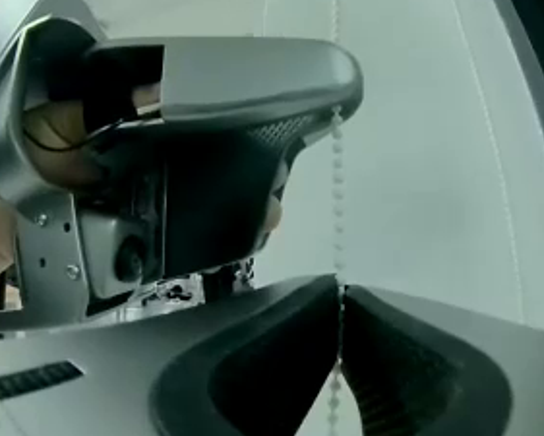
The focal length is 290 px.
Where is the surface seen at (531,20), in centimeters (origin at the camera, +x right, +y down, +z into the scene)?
(22.2, -16.2, 14.9)

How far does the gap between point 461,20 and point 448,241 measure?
204 millimetres

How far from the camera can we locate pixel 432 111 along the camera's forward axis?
0.650 feet

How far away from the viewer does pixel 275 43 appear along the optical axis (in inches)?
3.62

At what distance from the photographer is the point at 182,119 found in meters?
0.09

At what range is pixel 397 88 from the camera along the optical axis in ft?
0.69

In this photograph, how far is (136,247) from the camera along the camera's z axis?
0.12m

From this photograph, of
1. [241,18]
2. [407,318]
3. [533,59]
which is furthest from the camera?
[241,18]

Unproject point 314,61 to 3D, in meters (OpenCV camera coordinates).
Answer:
(0.014, -0.057, 0.095)

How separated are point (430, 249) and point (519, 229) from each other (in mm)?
71

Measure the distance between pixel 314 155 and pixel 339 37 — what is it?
0.12 m

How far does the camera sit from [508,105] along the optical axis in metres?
0.17

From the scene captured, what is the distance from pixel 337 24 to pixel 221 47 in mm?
205

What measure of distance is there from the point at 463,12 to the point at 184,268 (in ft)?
1.00

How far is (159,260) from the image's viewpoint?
0.14m

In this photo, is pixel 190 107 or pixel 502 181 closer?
pixel 190 107

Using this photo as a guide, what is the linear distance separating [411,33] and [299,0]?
4.97 inches

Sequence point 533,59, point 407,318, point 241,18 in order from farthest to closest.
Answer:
point 241,18, point 533,59, point 407,318

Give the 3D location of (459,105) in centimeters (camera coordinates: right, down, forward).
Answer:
(15.0, -8.5, 18.9)

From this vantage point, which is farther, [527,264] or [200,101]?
[527,264]

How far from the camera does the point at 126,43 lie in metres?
0.09

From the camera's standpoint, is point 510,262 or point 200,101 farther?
point 510,262

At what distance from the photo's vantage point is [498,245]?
17.6 centimetres
